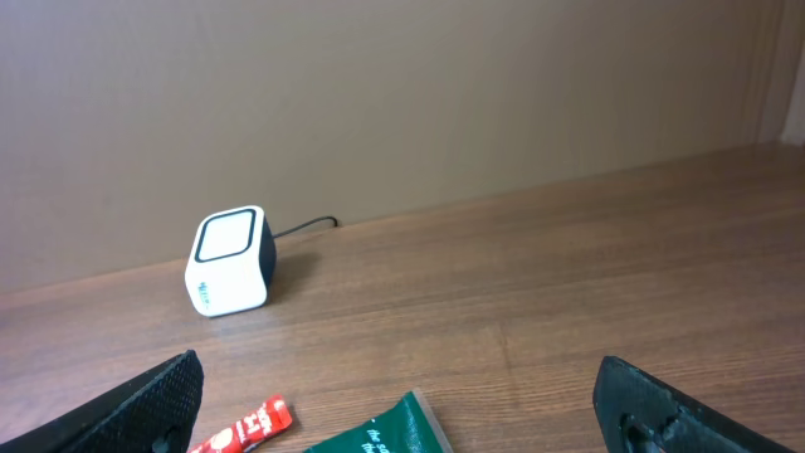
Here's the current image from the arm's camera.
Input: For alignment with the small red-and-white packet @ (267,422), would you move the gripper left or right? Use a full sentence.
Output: To reach the small red-and-white packet @ (267,422), the hand has to go left.
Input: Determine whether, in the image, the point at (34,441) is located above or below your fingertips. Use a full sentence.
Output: The point at (34,441) appears below the fingertips in the image.
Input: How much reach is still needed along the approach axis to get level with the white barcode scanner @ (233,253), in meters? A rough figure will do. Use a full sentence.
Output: The remaining forward travel before the fingers are even with the white barcode scanner @ (233,253) is 0.34 m.
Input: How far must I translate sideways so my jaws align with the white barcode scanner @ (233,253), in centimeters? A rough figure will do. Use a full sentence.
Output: Laterally, the white barcode scanner @ (233,253) lies away from the gripper tips by 19 cm to the left.
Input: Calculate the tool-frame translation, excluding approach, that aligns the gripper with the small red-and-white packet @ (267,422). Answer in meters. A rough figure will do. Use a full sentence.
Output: The in-plane displacement from the gripper axis to the small red-and-white packet @ (267,422) amounts to 0.10 m to the left and 0.20 m down.
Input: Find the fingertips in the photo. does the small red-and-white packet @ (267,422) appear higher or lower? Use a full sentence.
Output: The small red-and-white packet @ (267,422) is lower in the photo.
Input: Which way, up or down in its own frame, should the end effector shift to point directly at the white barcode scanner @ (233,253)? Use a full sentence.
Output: In the gripper frame, the vertical direction toward the white barcode scanner @ (233,253) is down.
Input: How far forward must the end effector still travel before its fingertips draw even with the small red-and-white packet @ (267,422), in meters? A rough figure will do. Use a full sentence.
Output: Measured along the approach axis, the fingertips are short of the small red-and-white packet @ (267,422) by 0.15 m.
